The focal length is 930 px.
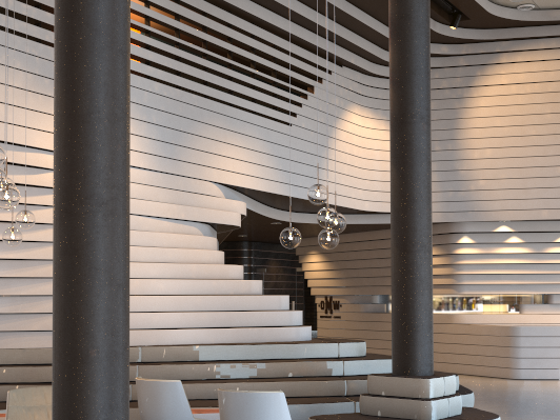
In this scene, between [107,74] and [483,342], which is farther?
[483,342]

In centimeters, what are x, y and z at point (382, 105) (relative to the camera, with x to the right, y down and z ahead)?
(179, -181, 1633)

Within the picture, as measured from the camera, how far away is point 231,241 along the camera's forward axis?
70.9 ft

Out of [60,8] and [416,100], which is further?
[416,100]

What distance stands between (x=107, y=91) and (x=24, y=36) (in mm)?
5031

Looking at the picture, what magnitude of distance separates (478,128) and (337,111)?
8.85 ft

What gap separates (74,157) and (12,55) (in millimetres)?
4817

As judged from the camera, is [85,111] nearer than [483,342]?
Yes

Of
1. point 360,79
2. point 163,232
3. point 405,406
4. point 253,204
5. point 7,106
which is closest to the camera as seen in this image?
point 405,406

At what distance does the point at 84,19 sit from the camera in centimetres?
453

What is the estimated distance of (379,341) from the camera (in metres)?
18.5

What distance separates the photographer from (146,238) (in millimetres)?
10373

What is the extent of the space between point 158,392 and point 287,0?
7188 millimetres

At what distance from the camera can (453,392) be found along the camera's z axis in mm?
8230

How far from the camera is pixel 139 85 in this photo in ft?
34.7

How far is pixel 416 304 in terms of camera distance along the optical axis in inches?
325

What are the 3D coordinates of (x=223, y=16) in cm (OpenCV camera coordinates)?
(-74, -253, 1232)

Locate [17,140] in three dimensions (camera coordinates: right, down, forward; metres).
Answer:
(-2.50, -0.66, 8.86)

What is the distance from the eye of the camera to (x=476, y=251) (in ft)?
53.9

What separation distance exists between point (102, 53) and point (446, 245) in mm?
12764

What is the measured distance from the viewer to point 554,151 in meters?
15.7

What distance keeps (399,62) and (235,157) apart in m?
4.22

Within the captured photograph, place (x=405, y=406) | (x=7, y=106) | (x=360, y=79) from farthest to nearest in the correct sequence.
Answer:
(x=360, y=79), (x=7, y=106), (x=405, y=406)
